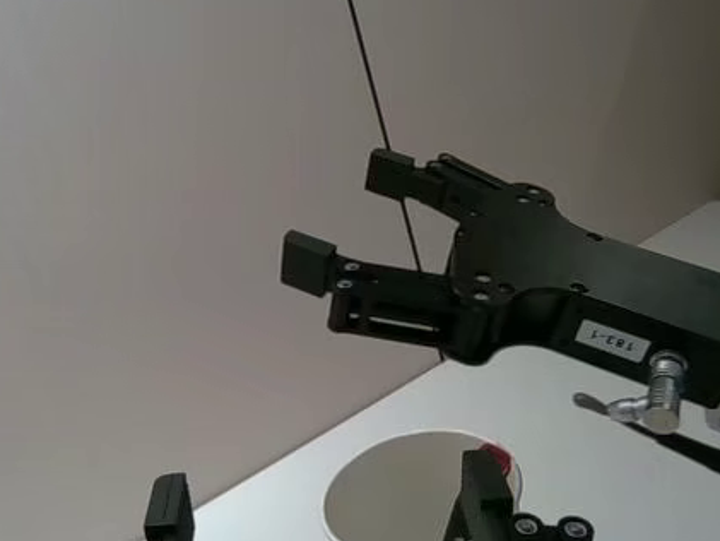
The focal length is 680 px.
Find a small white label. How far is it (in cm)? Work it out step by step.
Location: (613, 343)
Edge pixels: (579, 330), (645, 352)
Span in pixels = √((645 - 579)² + (352 - 330)²) = 70 px
Actual span ≈ 2.1 cm
Depth = focal length · actual span / span in pixels = 680 · 2.1 / 70 = 20.4 cm
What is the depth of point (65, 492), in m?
0.449
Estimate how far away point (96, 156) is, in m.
0.441
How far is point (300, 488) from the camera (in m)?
0.496
